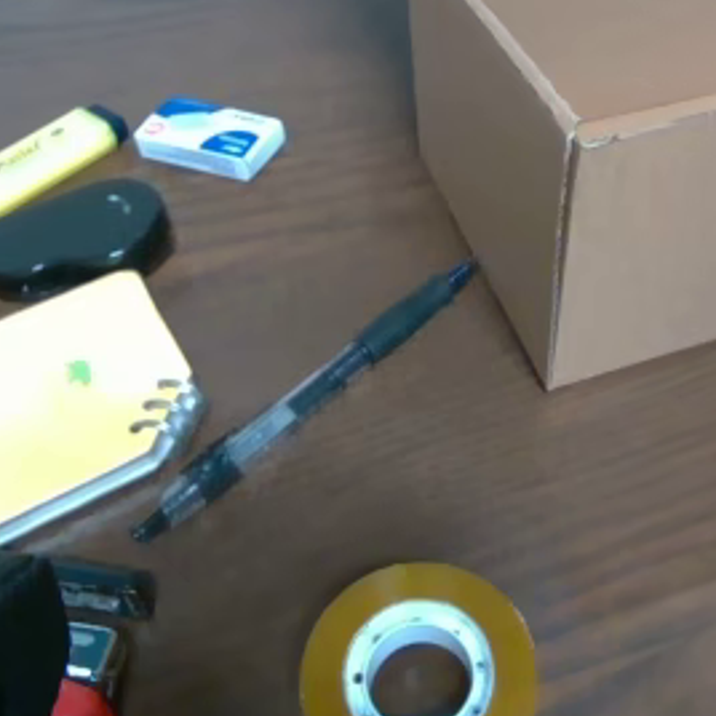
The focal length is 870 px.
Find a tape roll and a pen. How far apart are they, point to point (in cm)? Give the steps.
Tape roll: pixel (423, 605), depth ≈ 21.4 cm
Pen: pixel (215, 471), depth ≈ 25.3 cm
Difference across the image ≈ 6.7 cm
Depth difference = 25.3 - 21.4 = 3.9 cm
Straight-line distance = √(difference across the image² + depth difference²) = √(6.7² + 3.9²) = 7.8 cm
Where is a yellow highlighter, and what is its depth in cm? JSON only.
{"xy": [84, 134], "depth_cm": 36.0}
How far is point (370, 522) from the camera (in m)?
0.25
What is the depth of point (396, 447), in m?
0.27
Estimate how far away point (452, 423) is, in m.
0.27
